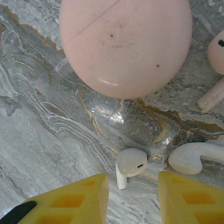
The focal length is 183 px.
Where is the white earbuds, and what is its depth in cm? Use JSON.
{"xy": [130, 163], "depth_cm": 9.4}
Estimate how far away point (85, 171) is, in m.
0.123
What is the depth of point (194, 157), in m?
0.089
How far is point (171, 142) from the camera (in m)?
0.093
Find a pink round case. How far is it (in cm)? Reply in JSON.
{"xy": [126, 44], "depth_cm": 6.0}
